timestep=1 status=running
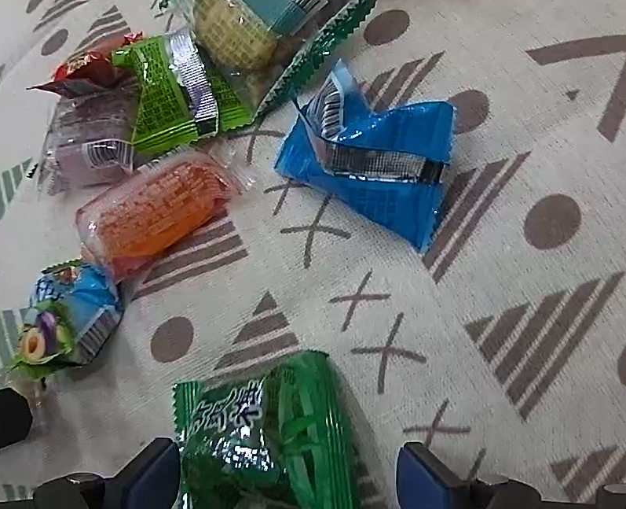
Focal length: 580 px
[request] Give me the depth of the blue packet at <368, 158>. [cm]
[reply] About 16.5 cm.
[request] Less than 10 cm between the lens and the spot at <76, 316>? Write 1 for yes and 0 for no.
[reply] 0
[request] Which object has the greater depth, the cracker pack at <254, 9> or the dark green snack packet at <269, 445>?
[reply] The cracker pack.
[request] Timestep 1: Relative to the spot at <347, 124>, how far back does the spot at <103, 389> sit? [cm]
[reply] About 3.4 cm.
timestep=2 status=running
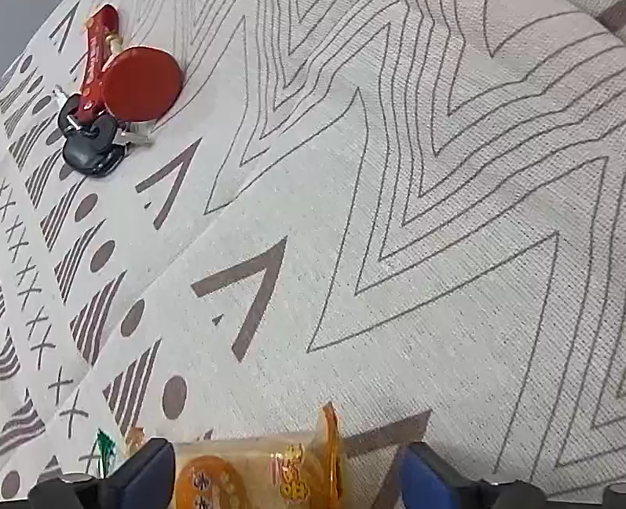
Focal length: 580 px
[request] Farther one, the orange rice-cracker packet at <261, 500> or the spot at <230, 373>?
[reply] The spot at <230, 373>.
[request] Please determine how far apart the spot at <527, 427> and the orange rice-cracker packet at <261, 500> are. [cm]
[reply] About 7.3 cm.
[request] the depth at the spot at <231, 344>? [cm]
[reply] About 21.1 cm.
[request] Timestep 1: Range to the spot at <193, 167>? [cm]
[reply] About 19.9 cm.
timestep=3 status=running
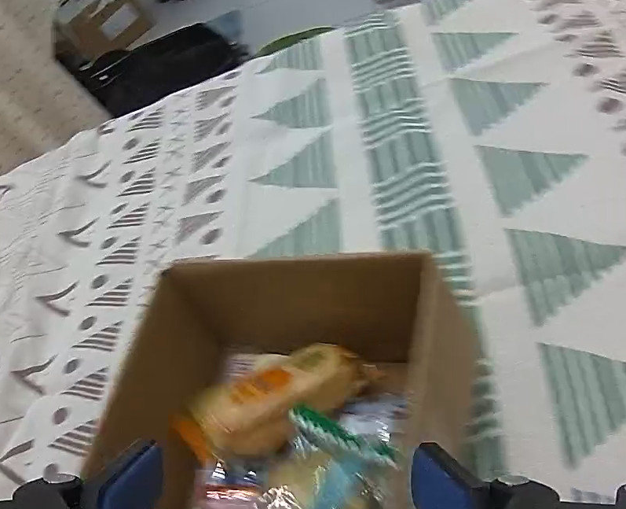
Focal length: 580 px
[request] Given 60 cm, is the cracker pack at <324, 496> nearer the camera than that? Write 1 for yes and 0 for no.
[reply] 1
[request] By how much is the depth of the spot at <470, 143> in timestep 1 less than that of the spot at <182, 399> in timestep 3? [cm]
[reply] 14.2 cm.
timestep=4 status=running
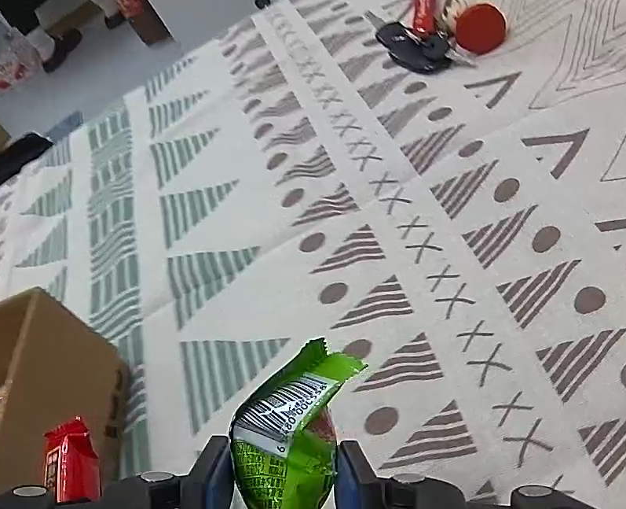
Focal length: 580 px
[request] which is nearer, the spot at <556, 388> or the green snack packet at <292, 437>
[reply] The green snack packet at <292, 437>.
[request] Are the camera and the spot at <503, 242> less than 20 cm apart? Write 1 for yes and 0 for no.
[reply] 0
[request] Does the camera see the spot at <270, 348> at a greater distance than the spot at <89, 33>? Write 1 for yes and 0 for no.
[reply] 0
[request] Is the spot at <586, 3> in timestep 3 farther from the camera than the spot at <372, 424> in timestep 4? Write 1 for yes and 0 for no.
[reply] 1
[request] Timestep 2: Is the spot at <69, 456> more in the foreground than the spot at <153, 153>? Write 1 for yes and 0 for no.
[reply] 1
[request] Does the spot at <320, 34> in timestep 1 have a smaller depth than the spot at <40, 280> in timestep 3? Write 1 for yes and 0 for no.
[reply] 1
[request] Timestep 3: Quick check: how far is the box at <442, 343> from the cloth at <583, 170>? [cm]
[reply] About 20.2 cm.
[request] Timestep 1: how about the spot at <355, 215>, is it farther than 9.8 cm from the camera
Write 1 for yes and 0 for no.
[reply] 1
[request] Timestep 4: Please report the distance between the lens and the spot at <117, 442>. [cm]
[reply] About 34.3 cm.
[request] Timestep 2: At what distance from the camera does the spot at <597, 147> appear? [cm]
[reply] About 13.6 cm.
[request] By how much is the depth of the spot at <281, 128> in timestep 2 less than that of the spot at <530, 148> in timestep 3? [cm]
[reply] 16.4 cm.
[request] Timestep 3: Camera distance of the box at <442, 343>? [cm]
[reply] About 24.0 cm.
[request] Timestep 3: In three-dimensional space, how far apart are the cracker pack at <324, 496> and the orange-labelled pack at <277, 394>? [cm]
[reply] About 6.1 cm.
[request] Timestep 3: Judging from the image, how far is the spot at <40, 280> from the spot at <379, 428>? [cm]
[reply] About 40.4 cm.
